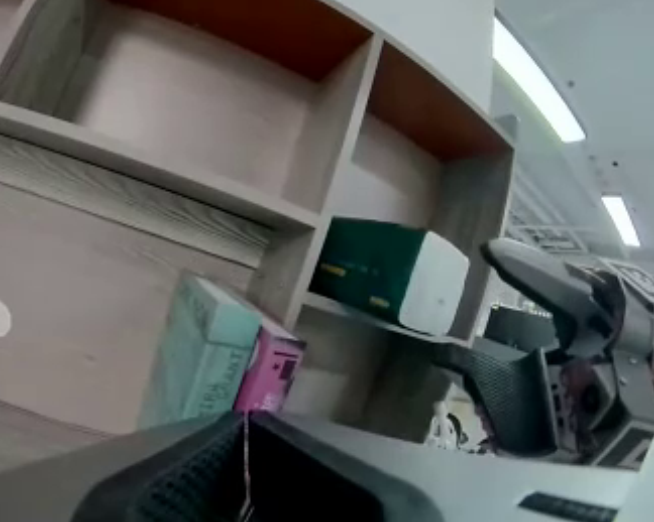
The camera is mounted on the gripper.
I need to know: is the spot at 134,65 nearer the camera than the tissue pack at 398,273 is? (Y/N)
N.
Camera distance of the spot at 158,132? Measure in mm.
Looks like 300 millimeters.
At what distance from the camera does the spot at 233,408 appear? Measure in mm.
Around 204 millimeters.
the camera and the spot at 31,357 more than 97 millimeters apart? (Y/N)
Y.
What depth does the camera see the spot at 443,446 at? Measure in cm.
Somewhere near 32.5 centimeters.
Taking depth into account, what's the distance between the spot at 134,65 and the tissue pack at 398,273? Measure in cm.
approx 36.7 centimeters
